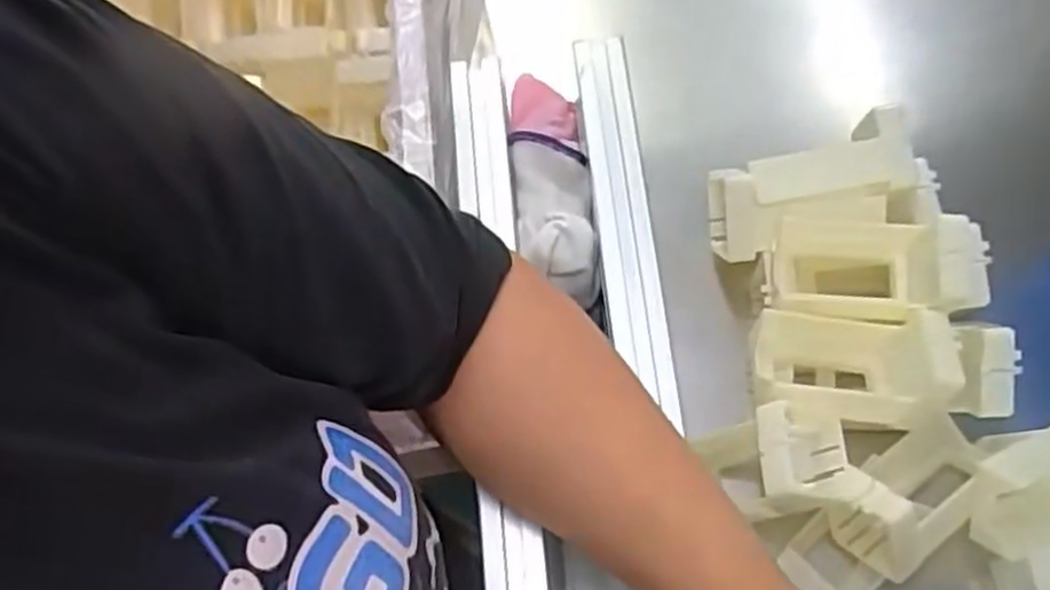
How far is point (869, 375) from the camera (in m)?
0.45
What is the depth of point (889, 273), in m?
0.48
